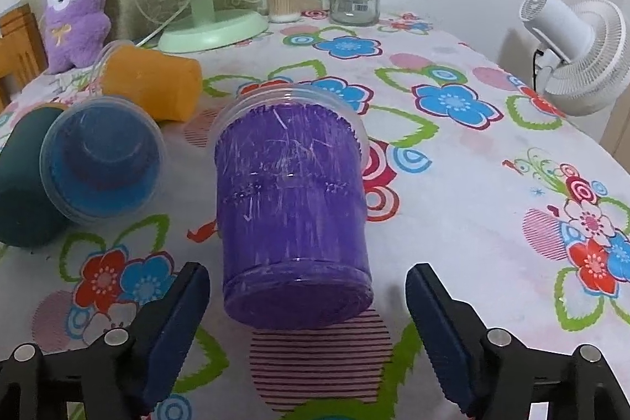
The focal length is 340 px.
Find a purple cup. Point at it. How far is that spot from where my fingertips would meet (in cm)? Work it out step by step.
Where the fingertips would meet: pixel (309, 273), depth: about 12.9 cm
Purple cup: pixel (289, 147), depth: about 12.1 cm
Ahead = object depth - fingertip depth = 12.1 - 12.9 = -0.8 cm
Right of the fingertips: about -0.7 cm
Down from the fingertips: about -4.8 cm
Total distance = sqrt(ahead^2 + right^2 + down^2) = sqrt((-0.8)^2 + (-0.7)^2 + (-4.8)^2) = 4.9 cm
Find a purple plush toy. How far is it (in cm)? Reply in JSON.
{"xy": [77, 25], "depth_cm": 41.5}
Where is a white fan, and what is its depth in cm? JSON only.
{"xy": [587, 57], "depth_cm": 47.9}
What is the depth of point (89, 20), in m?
0.425
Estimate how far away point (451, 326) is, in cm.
7.8
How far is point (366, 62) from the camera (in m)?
0.354
